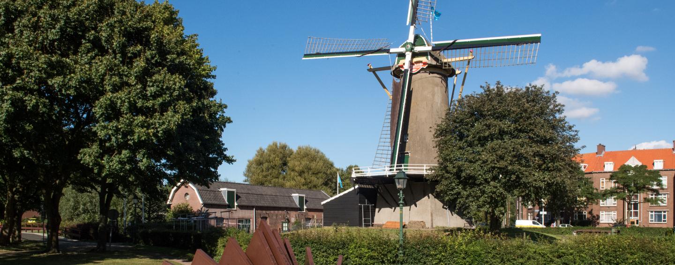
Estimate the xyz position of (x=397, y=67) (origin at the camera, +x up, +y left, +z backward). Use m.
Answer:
(4.17, -3.85, -34.16)

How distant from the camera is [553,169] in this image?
1040 inches

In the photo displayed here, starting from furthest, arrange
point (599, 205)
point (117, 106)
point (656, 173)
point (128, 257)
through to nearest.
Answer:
1. point (599, 205)
2. point (656, 173)
3. point (128, 257)
4. point (117, 106)

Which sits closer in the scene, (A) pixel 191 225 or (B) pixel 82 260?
(B) pixel 82 260

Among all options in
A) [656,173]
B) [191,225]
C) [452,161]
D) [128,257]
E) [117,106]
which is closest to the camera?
[117,106]

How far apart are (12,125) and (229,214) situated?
28401 mm

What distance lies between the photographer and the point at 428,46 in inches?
1319

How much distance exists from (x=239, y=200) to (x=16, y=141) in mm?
28120

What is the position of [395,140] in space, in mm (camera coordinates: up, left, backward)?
(-515, -3560, -32312)

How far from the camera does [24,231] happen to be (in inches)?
2004

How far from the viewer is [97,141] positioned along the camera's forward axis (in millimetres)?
20234

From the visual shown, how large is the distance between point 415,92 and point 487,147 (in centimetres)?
804

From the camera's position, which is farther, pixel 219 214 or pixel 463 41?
pixel 219 214

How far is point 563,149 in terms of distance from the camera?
26.8 m

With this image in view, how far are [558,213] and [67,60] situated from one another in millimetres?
38647

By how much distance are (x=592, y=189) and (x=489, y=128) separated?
36350 millimetres

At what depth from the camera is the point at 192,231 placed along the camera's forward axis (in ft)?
96.6

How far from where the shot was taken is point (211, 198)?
147 ft

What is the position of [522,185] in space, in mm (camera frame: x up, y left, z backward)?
(-2656, -9214, -26328)

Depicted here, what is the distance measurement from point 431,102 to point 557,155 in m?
8.97

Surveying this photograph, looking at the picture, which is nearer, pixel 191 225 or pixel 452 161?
pixel 452 161

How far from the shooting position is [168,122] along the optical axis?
758 inches

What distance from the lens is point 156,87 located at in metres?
19.8
